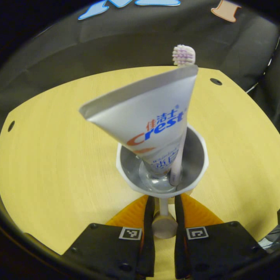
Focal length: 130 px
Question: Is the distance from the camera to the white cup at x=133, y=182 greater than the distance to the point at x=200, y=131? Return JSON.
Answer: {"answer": false}

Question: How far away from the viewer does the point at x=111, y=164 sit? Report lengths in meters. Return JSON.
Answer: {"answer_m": 0.265}

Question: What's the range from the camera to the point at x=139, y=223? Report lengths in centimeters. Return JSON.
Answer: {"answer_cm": 8.5}

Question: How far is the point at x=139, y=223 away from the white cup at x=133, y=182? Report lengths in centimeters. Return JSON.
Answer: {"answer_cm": 4.4}

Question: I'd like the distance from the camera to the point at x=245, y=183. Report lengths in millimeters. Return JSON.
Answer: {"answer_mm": 222}

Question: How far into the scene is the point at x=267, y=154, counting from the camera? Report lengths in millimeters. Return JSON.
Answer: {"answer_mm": 248}

